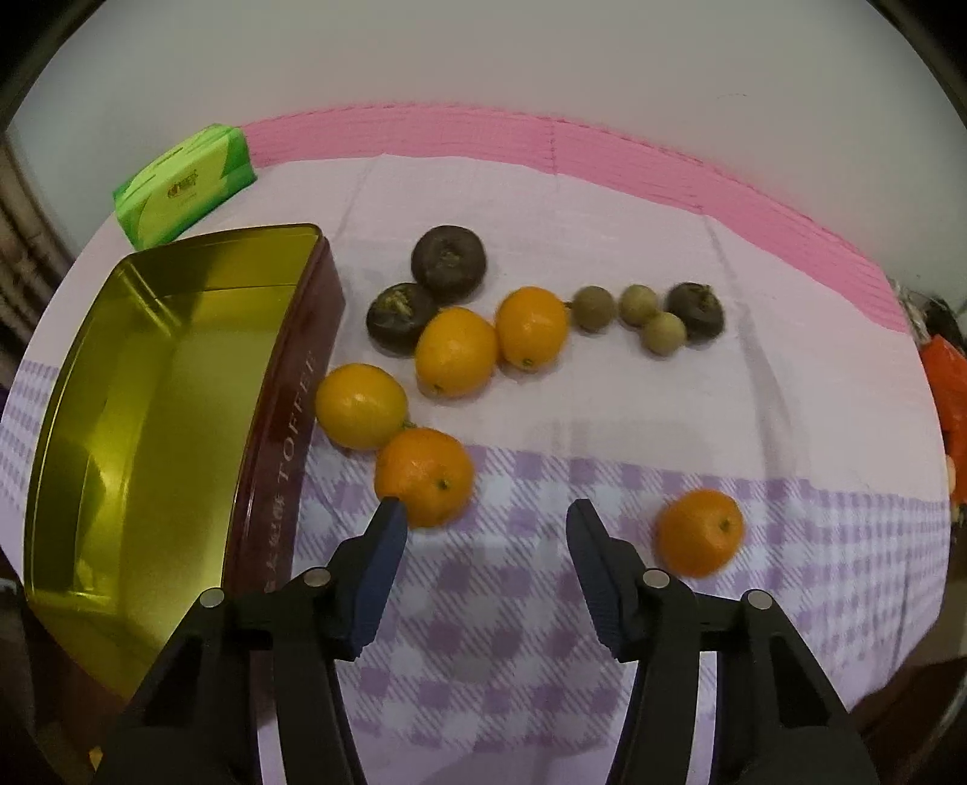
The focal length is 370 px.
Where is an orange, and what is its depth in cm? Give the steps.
Pixel: (424, 467)
Edges: (389, 443), (462, 508)
Apparent span = sqrt((462 - 389)^2 + (508 - 443)^2) = 98 px
Actual span ≈ 3.5 cm
Distance = focal length * actual span / apparent span = 370 * 3.5 / 98 = 13.2 cm
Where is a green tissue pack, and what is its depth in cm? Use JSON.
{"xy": [210, 167], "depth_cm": 18.9}
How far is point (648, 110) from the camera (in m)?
0.283
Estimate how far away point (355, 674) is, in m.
0.114
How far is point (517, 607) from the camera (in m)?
0.131
